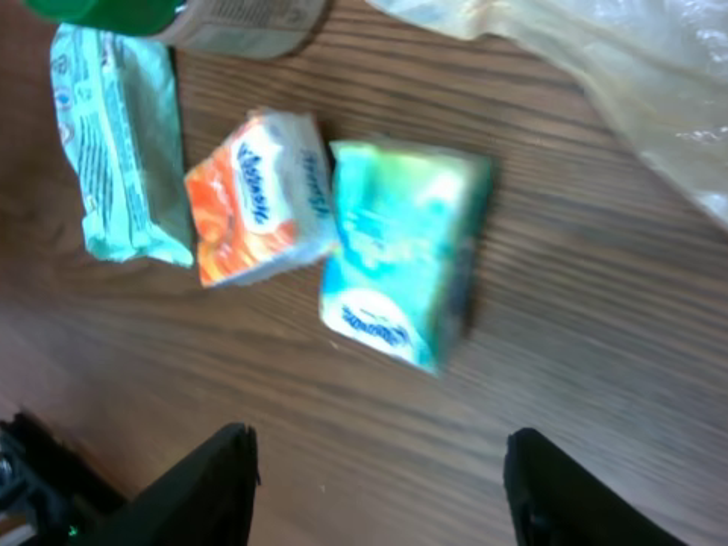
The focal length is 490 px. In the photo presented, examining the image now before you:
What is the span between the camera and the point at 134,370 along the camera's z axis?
1.073 feet

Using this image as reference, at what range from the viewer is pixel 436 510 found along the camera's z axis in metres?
0.216

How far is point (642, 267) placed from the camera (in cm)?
14.8

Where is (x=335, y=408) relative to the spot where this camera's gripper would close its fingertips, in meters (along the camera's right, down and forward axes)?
(-0.017, 0.030, 0.140)

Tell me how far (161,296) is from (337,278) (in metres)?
0.155

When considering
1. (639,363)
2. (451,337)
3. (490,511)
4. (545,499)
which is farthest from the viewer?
(490,511)

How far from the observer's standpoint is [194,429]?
0.998 ft

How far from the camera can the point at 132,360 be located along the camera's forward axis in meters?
0.325

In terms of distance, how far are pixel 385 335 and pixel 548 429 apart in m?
0.070

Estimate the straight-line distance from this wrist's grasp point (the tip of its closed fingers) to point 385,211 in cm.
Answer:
8.5

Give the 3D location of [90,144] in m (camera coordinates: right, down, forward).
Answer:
(-0.135, -0.063, 0.248)

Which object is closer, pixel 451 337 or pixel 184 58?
pixel 451 337

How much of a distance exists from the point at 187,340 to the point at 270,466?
8.5 cm

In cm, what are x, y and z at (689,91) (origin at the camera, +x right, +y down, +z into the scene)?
(9.0, -5.0, 13.1)

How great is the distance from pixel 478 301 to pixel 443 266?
3.4cm

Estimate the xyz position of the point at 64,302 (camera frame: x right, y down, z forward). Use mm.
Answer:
(-212, 21, 357)

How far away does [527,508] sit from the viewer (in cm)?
8.2

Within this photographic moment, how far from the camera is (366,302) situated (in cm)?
17.3

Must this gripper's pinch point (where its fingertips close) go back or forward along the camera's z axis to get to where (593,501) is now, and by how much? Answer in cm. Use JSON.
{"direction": "back", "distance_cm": 3.2}

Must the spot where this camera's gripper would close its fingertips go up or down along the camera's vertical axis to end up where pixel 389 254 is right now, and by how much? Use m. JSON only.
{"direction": "up", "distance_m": 0.041}

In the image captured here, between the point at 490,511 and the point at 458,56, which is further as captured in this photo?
the point at 490,511

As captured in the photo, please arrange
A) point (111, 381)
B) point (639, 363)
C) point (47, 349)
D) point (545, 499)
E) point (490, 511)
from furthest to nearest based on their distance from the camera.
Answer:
1. point (47, 349)
2. point (111, 381)
3. point (490, 511)
4. point (639, 363)
5. point (545, 499)

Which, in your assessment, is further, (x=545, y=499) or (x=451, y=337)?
(x=451, y=337)

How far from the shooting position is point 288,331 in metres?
0.239

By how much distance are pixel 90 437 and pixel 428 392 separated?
311 millimetres

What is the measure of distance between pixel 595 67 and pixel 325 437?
0.640 feet

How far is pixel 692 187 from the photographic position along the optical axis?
5.37 inches
